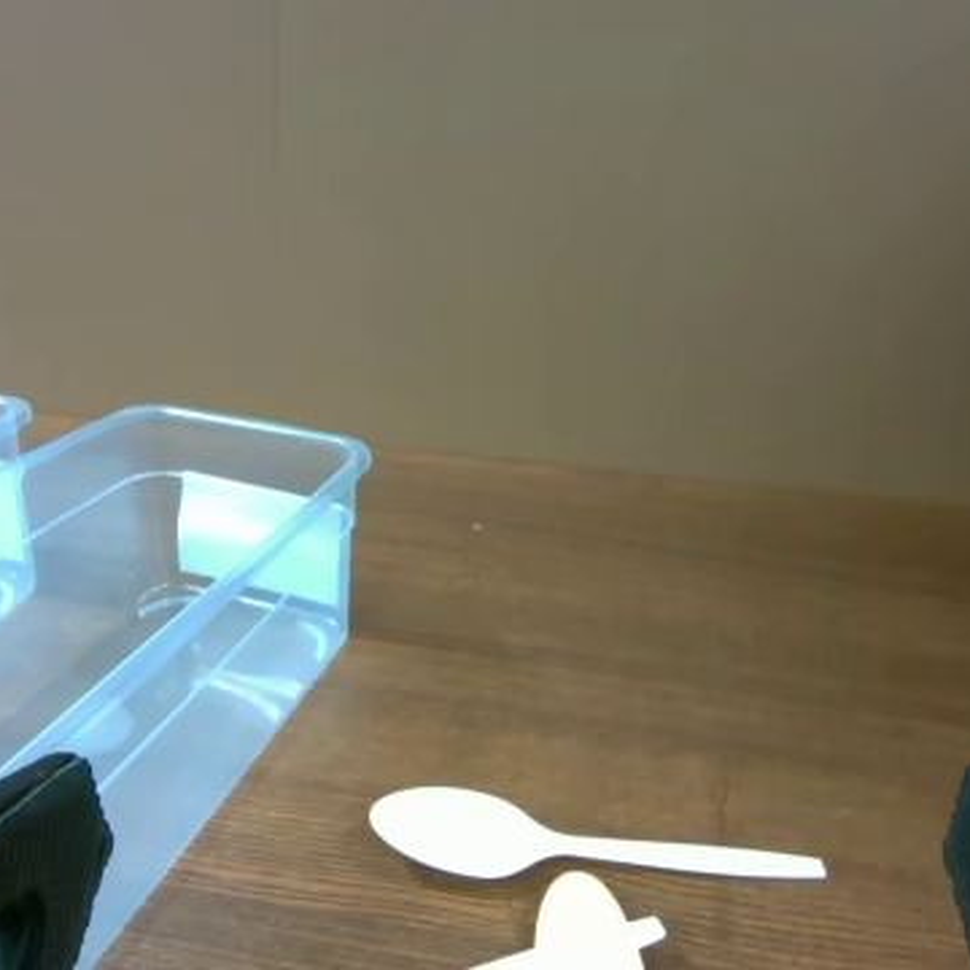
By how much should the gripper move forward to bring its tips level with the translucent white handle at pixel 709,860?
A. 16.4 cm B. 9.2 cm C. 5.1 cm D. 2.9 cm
A. 16.4 cm
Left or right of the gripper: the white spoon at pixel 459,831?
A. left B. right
A. left
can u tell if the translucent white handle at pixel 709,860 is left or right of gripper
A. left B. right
B. right
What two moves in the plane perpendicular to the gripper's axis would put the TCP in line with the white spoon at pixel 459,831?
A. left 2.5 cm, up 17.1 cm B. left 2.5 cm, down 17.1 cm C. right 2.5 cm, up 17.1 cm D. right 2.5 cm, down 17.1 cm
B. left 2.5 cm, down 17.1 cm
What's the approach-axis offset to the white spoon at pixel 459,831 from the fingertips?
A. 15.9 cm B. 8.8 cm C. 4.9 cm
A. 15.9 cm
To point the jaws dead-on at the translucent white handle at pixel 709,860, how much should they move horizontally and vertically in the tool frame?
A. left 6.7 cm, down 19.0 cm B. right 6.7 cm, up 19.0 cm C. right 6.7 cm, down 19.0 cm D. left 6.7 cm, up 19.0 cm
C. right 6.7 cm, down 19.0 cm
